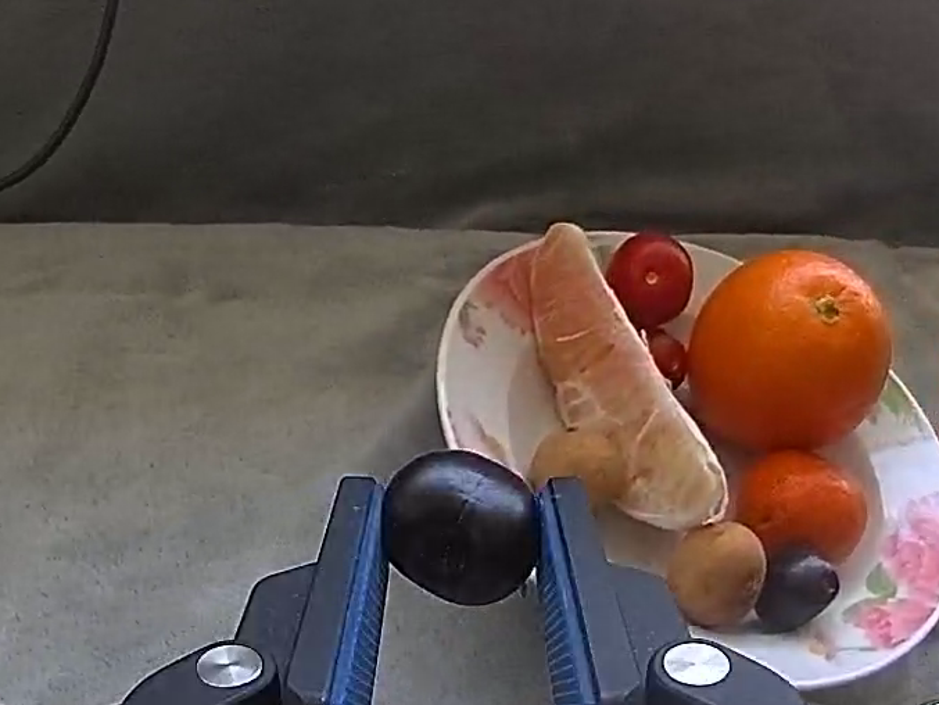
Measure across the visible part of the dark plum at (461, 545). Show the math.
True span ≈ 2.2 cm
Endpoints: (461, 451), (461, 605)
Apparent span = 605 - 451 = 154 px
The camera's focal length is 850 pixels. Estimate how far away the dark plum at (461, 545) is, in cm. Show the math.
Depth = focal length × true span / apparent span = 850 × 2.2 / 154 = 12.1 cm
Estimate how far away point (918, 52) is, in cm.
37.3
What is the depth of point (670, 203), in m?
0.391
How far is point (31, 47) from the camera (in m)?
0.259
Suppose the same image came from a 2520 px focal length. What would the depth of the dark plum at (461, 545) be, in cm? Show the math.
Depth = focal length × true span / apparent span = 2520 × 2.2 / 154 = 36.0 cm
